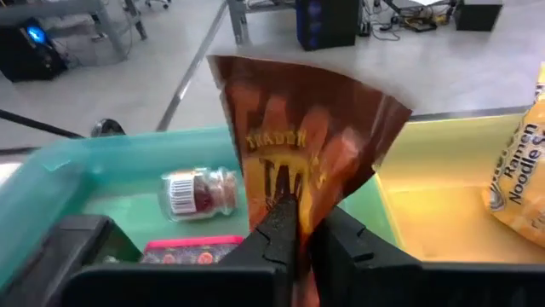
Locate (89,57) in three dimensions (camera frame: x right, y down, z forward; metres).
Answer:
(-1.822, -0.967, 2.687)

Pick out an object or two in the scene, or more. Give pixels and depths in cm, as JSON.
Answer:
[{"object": "ramen noodle pack", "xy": [519, 174], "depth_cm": 17.9}, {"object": "flat pink packet", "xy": [192, 250], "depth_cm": 15.7}, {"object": "teal bin", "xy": [77, 184], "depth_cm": 23.9}, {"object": "small jar", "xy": [200, 192], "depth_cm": 20.4}, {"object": "yellow bin", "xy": [443, 184], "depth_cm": 22.6}, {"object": "snack packet", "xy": [297, 136], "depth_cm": 9.5}]

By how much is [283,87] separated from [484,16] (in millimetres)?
3230

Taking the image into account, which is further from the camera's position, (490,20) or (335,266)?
(490,20)

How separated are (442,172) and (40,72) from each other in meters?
3.220

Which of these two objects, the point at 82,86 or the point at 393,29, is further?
the point at 393,29

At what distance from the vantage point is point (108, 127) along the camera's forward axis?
284 mm

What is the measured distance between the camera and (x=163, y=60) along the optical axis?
2.543 m

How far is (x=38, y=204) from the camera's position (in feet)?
0.692

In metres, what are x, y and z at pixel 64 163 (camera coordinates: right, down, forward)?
(-0.172, 0.006, 0.223)

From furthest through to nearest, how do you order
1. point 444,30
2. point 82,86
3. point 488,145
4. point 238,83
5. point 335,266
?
1. point 444,30
2. point 82,86
3. point 488,145
4. point 238,83
5. point 335,266

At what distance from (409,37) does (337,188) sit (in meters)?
2.968

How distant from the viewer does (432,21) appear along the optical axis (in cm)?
265.9

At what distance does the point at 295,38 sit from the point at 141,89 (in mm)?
1435

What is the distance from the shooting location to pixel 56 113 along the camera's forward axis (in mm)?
2026

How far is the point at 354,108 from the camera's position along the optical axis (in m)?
0.080

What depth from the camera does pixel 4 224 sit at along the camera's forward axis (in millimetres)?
187

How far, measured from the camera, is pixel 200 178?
8.20 inches
